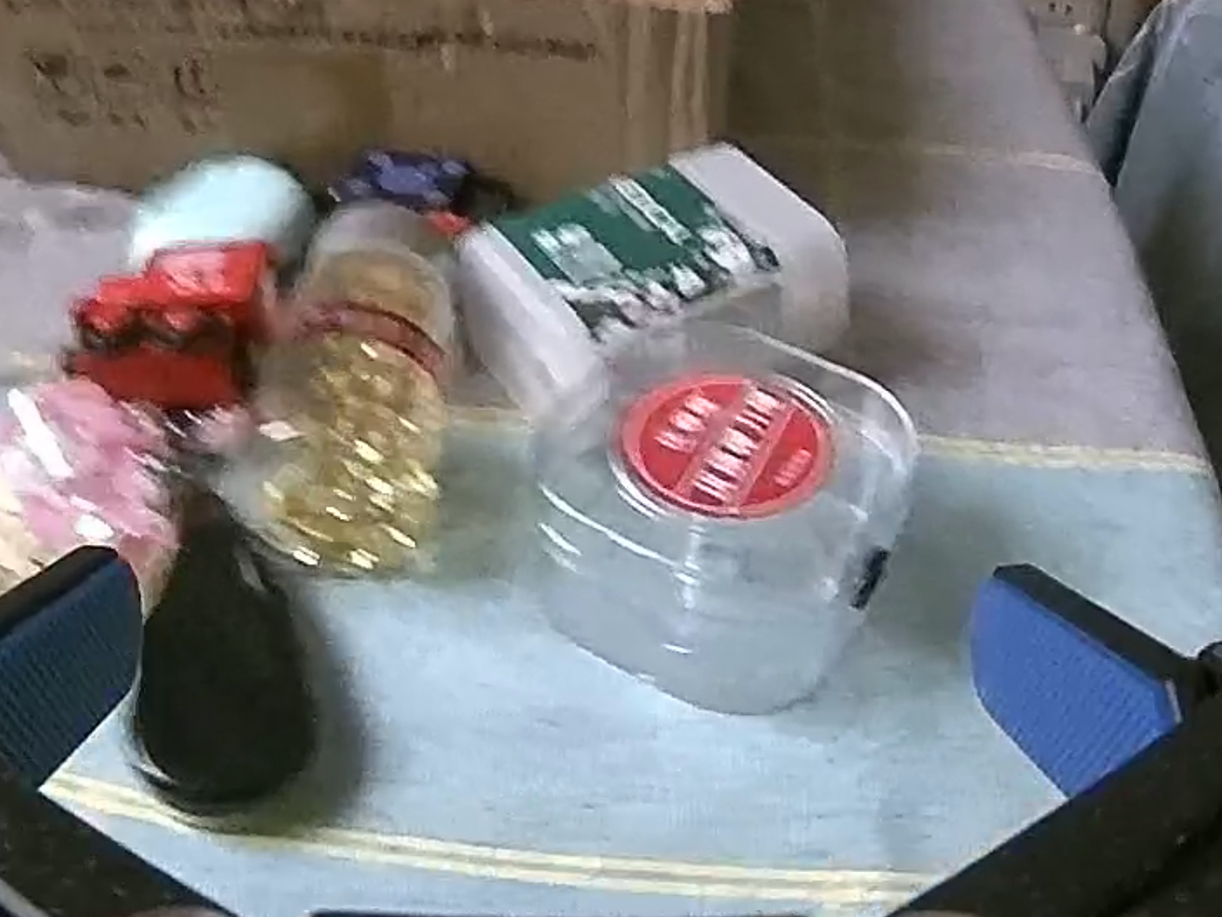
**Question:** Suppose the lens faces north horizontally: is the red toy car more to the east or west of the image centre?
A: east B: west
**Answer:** B: west

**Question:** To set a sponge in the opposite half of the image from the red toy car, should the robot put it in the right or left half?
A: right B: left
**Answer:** A: right

